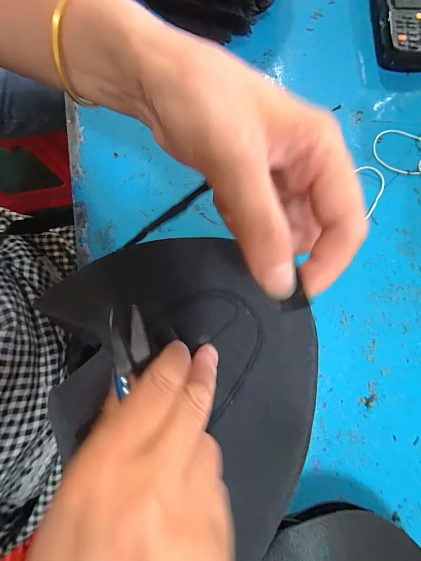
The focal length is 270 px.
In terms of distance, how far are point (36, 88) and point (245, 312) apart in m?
0.595

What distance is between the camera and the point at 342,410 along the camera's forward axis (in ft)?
0.799

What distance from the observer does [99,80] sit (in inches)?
5.26

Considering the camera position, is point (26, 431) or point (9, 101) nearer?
point (26, 431)

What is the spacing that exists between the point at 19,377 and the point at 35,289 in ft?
0.303

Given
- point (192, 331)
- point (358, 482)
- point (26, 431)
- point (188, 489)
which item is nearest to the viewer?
point (188, 489)

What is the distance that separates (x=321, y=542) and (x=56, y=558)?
17.0cm

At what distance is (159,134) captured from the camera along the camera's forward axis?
0.126 m

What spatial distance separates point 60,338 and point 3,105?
1.606 ft

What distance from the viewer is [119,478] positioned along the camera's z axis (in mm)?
109

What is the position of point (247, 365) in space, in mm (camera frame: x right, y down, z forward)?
(25, 54, 189)

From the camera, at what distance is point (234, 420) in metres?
0.182

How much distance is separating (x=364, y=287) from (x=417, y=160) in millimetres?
146

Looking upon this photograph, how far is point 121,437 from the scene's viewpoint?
0.117m

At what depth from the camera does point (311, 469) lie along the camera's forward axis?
0.238 m

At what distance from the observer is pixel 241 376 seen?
0.188 metres

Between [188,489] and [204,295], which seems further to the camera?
[204,295]

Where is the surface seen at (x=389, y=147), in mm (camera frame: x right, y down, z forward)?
(184, -138, 269)

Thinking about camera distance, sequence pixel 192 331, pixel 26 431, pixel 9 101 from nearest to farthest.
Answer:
pixel 192 331 → pixel 26 431 → pixel 9 101

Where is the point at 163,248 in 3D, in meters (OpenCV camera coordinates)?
(-0.032, -0.024, 0.187)

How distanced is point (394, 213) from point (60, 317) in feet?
1.005

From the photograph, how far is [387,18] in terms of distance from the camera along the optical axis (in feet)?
0.875
